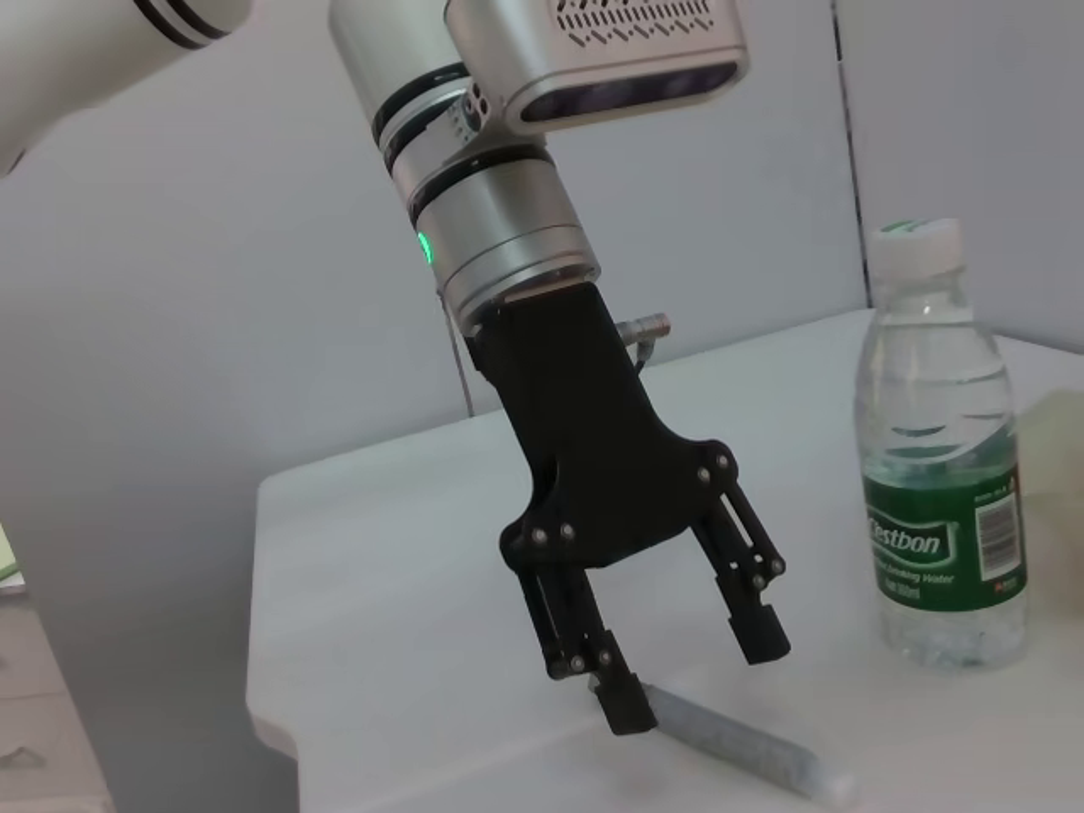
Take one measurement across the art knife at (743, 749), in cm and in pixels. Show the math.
Physical size ≈ 1.6 cm
Edges: (736, 767), (754, 727)
Size in pixels = √((754 − 736)² + (767 − 727)²) = 44 px
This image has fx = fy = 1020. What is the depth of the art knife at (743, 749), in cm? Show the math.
Distance from the camera = focal length × physical size ÷ size in pixels = 1020 × 1.6 ÷ 44 = 37.1 cm
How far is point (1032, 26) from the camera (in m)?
0.699
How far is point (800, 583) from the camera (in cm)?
51.2
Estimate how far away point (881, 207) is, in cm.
94.1
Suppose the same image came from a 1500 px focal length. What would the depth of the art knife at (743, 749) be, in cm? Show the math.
Distance from the camera = focal length × physical size ÷ size in pixels = 1500 × 1.6 ÷ 44 = 54.5 cm
